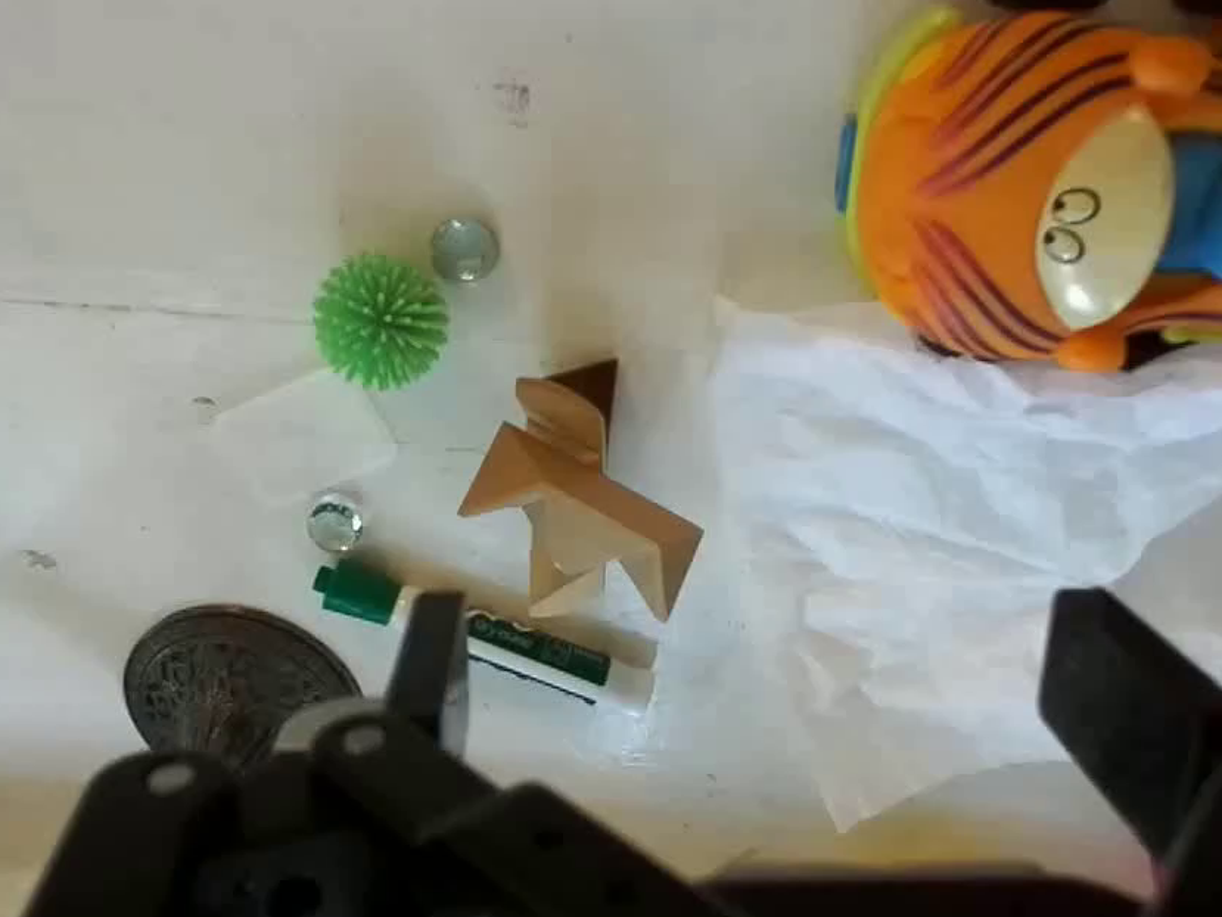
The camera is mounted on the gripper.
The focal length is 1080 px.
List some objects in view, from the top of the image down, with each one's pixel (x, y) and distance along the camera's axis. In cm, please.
- green spiky ball: [381, 322]; 29.9 cm
- brown origami figure: [581, 521]; 28.1 cm
- green marker: [354, 588]; 36.2 cm

